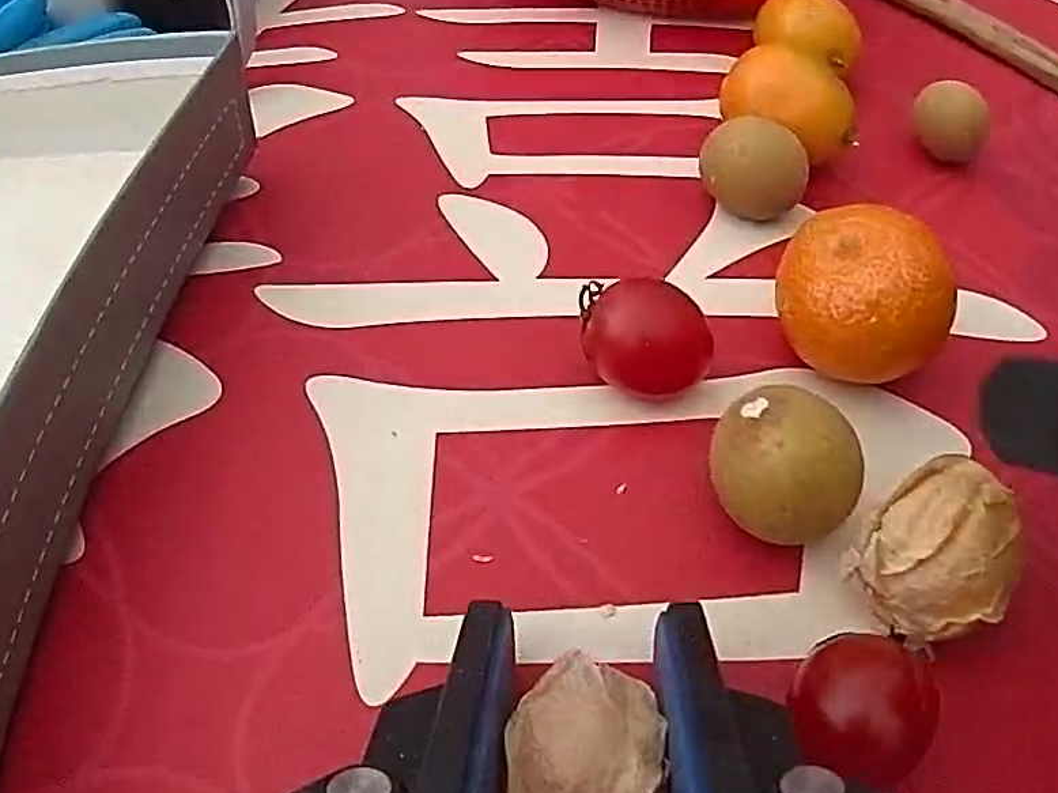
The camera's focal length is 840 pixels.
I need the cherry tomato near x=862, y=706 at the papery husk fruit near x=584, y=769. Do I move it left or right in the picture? left
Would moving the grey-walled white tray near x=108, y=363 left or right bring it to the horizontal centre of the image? right
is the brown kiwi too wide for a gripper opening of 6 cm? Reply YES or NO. NO
